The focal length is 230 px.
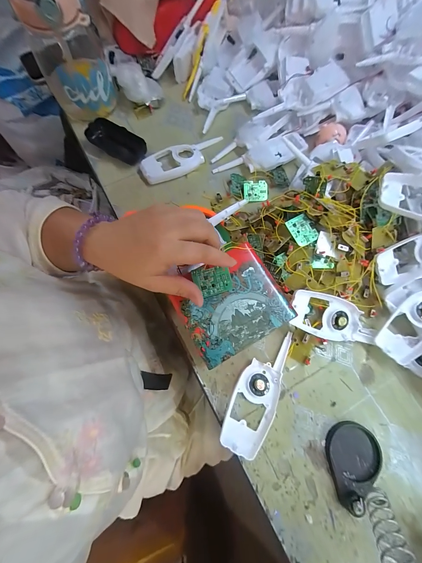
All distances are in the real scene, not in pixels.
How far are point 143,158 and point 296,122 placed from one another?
0.960 feet

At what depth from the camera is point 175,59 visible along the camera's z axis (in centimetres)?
43.9

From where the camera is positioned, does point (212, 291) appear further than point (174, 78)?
No

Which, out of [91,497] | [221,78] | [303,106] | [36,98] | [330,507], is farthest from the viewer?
[36,98]

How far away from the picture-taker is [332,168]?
1.144 ft

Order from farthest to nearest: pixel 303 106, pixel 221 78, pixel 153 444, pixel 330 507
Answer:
pixel 221 78 > pixel 303 106 > pixel 153 444 > pixel 330 507

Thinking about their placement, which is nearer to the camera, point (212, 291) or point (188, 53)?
point (212, 291)

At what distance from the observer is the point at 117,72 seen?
45.1cm

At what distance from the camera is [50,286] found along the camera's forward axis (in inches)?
11.02

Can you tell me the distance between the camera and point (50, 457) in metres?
0.183

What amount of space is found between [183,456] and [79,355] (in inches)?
11.80

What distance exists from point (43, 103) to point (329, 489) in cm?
95.2

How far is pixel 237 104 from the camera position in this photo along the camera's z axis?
46.3cm

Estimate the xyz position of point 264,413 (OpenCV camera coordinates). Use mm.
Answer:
(72, 177, 312)

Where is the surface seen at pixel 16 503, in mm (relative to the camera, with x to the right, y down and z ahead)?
(-135, 154, 161)

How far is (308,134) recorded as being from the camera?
43.7 cm

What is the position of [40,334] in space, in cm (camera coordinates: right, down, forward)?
(-16.2, 5.0, 22.1)

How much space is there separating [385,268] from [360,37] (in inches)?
14.95

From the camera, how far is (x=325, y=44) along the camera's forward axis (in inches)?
15.57

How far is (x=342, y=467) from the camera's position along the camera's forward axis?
29.7 centimetres

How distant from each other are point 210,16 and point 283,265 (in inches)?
18.78

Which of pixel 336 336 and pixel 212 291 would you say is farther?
pixel 336 336

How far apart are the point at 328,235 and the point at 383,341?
16.9 cm
